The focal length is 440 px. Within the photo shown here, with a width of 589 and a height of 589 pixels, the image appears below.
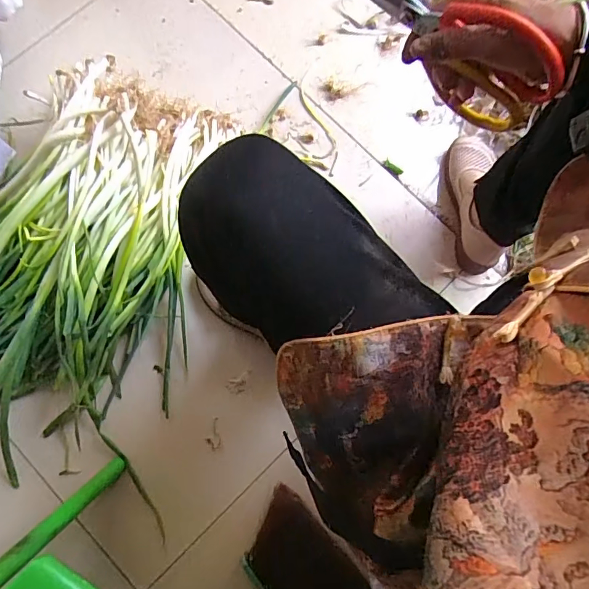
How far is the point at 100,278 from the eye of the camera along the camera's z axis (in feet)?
2.058

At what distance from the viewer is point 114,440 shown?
2.087 ft

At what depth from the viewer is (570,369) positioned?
0.207m

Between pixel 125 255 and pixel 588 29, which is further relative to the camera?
pixel 125 255

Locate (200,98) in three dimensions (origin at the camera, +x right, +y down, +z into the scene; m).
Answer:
(-0.165, -0.332, 0.762)

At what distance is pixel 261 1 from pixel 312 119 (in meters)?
0.263

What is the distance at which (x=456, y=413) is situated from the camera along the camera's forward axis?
0.740 feet

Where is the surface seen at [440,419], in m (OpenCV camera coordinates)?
(0.103, 0.091, 0.324)

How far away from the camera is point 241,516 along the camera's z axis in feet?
2.119

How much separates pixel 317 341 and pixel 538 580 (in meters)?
0.173

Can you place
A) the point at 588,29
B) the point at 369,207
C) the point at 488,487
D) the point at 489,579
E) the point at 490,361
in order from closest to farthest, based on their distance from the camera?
the point at 489,579 < the point at 488,487 < the point at 490,361 < the point at 588,29 < the point at 369,207

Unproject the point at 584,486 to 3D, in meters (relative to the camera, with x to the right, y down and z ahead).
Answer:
(0.109, 0.073, 0.173)

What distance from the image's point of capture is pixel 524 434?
0.200 m

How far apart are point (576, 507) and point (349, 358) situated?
0.499 feet

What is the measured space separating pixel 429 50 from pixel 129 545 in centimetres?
69.1

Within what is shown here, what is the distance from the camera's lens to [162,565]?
23.95 inches

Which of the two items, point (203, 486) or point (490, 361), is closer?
point (490, 361)

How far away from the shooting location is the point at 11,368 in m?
0.570

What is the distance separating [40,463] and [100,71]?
577 mm

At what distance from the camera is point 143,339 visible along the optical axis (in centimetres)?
65.4

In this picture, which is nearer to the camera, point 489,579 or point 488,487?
point 489,579

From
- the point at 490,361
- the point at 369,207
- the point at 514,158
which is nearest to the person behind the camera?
the point at 490,361

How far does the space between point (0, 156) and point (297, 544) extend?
0.723 meters
